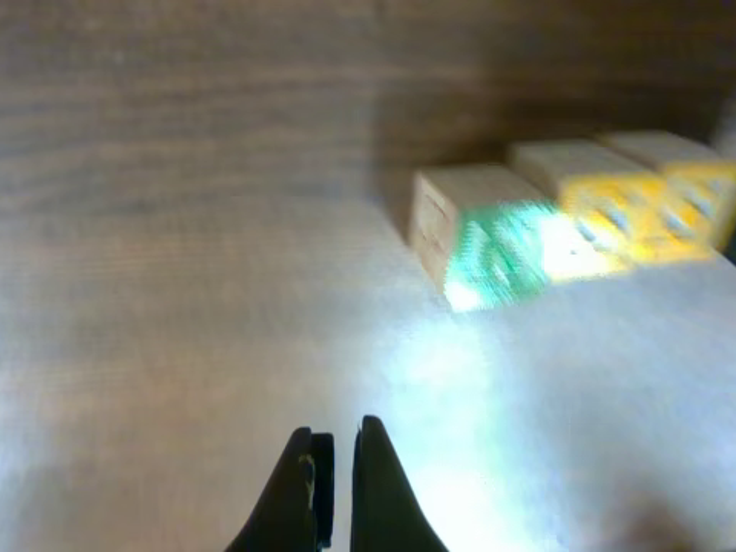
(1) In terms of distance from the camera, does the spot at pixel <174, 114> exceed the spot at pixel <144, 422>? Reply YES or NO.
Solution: NO
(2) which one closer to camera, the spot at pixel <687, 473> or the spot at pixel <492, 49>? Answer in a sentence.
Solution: In this photo, of the spot at pixel <687, 473> and the spot at pixel <492, 49>, the one closer to the camera is the spot at pixel <492, 49>.
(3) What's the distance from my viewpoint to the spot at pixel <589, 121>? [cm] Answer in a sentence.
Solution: The depth at the spot at pixel <589, 121> is 16.6 centimetres.
